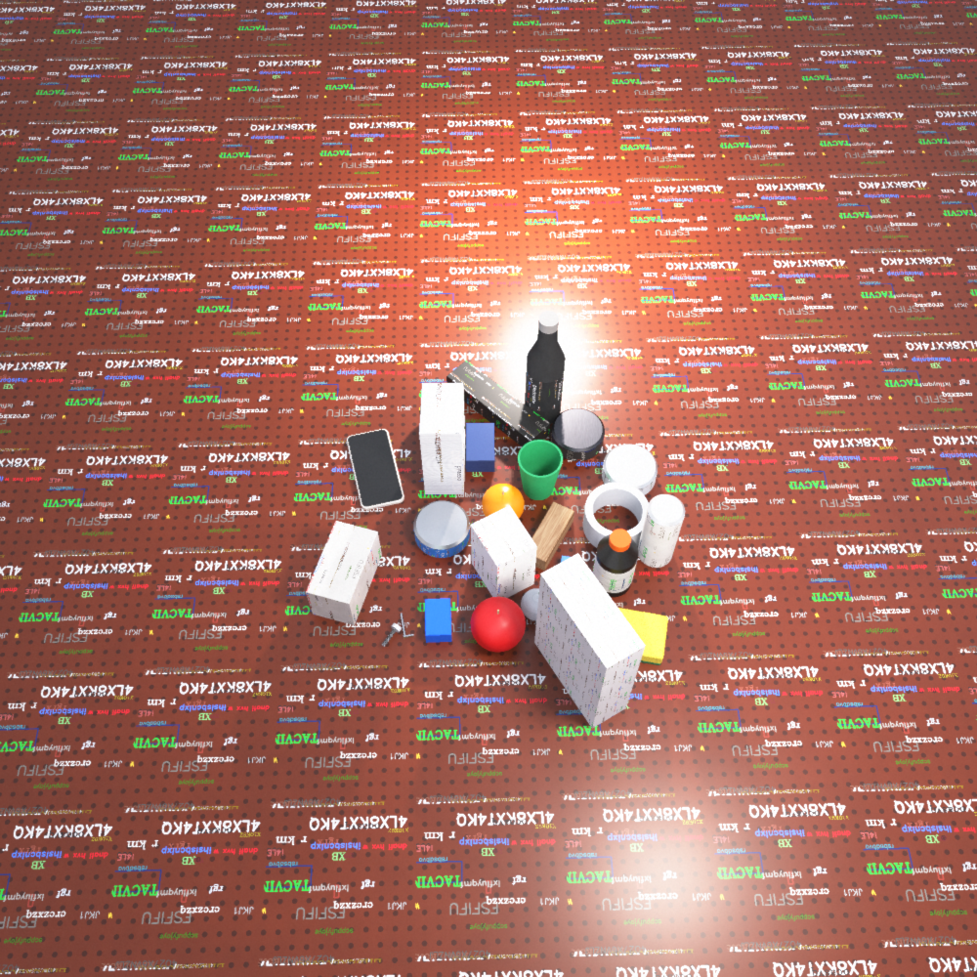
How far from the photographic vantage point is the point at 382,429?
176.5cm

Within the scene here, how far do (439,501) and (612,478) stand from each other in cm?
27.0

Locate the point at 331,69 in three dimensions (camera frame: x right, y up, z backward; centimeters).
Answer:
(-32.3, 86.3, -224.5)

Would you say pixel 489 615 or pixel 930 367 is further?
pixel 930 367

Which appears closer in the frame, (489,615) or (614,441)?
(489,615)

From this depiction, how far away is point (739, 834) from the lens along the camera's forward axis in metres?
1.435

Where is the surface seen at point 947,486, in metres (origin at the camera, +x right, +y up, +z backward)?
(0.724, 0.004, -1.717)

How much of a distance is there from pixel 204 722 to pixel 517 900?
0.492m

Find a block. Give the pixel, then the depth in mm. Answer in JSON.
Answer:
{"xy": [438, 620], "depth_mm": 1568}

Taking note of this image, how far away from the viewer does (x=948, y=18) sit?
2.333 m

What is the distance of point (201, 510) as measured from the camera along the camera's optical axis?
66.71 inches

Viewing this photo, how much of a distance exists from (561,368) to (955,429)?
0.663 meters

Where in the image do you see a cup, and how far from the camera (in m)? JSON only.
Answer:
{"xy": [539, 464], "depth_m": 1.703}

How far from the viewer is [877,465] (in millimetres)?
1737

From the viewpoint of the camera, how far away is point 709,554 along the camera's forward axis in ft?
5.425

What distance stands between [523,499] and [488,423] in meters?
0.154

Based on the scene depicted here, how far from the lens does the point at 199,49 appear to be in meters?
2.279

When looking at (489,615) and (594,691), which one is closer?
(594,691)

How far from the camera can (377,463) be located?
1730mm
